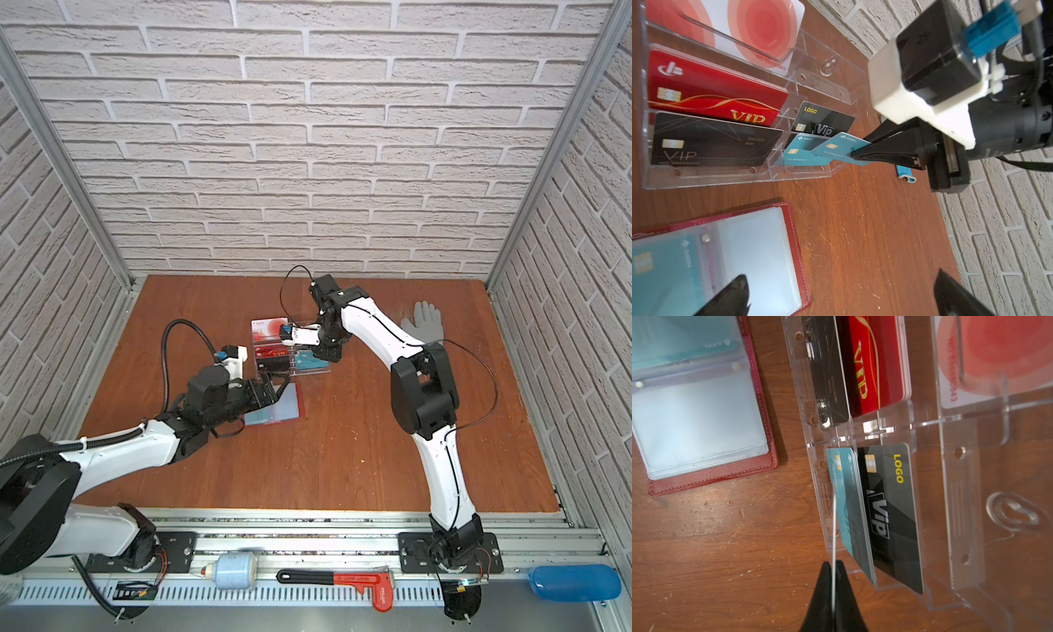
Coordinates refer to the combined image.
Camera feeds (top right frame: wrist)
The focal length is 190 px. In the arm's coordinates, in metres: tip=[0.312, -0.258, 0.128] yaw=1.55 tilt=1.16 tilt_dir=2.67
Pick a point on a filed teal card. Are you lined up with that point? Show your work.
Filed teal card: pixel (799, 153)
Where the gripper would land if lowered straight down: (746, 286)
Offset right in the picture: about 0.019 m
Offset up in the picture: about 0.125 m
Picture right, in the arm's axes = (cos(yaw), sin(yaw)) = (cos(1.55), sin(1.55)) = (0.021, 1.000)
Picture up, in the arm's axes = (-sin(yaw), cos(yaw)) = (-1.000, 0.021)
Move = offset right * picture right + offset up * picture up = 0.019 * (0.021, 1.000) + 0.125 * (-1.000, 0.021) = (-0.125, 0.022) m
Goal = tip + move = (0.312, -0.258) + (-0.125, 0.022) = (0.187, -0.236) m
Length of the move = sqrt((-0.125)^2 + 0.022^2) = 0.127 m
Lined up (within 0.02 m)? 0.127 >= 0.02, so no
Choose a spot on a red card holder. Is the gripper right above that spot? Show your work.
Red card holder: pixel (794, 231)
Where the gripper would land if lowered straight down: (746, 286)
Offset right in the picture: about 0.036 m
Offset up in the picture: about 0.048 m
Picture right, in the arm's axes = (cos(yaw), sin(yaw)) = (cos(1.55), sin(1.55)) = (0.021, 1.000)
Picture up, in the arm's axes = (-sin(yaw), cos(yaw)) = (-1.000, 0.021)
Move = offset right * picture right + offset up * picture up = 0.036 * (0.021, 1.000) + 0.048 * (-1.000, 0.021) = (-0.047, 0.037) m
Goal = tip + move = (0.312, -0.258) + (-0.047, 0.037) = (0.265, -0.221) m
Length of the move = sqrt((-0.047)^2 + 0.037^2) = 0.060 m
Lined up (within 0.02 m)? 0.060 >= 0.02, so no
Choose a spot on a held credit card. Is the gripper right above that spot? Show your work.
Held credit card: pixel (840, 150)
Where the gripper would land if lowered straight down: (746, 286)
Offset right in the picture: about 0.048 m
Offset up in the picture: about 0.125 m
Picture right, in the arm's axes = (cos(yaw), sin(yaw)) = (cos(1.55), sin(1.55)) = (0.021, 1.000)
Picture up, in the arm's axes = (-sin(yaw), cos(yaw)) = (-1.000, 0.021)
Move = offset right * picture right + offset up * picture up = 0.048 * (0.021, 1.000) + 0.125 * (-1.000, 0.021) = (-0.124, 0.051) m
Goal = tip + move = (0.312, -0.258) + (-0.124, 0.051) = (0.188, -0.207) m
Length of the move = sqrt((-0.124)^2 + 0.051^2) = 0.134 m
Lined up (within 0.02 m)? 0.134 >= 0.02, so no
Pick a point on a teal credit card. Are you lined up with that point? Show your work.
Teal credit card: pixel (644, 267)
Where the gripper would land if lowered straight down: (746, 286)
Offset right in the picture: about -0.071 m
Offset up in the picture: about 0.011 m
Picture right, in the arm's axes = (cos(yaw), sin(yaw)) = (cos(1.55), sin(1.55)) = (0.021, 1.000)
Picture up, in the arm's axes = (-sin(yaw), cos(yaw)) = (-1.000, 0.021)
Move = offset right * picture right + offset up * picture up = -0.071 * (0.021, 1.000) + 0.011 * (-1.000, 0.021) = (-0.012, -0.071) m
Goal = tip + move = (0.312, -0.258) + (-0.012, -0.071) = (0.300, -0.329) m
Length of the move = sqrt((-0.012)^2 + (-0.071)^2) = 0.072 m
Lined up (within 0.02 m)? 0.072 >= 0.02, so no
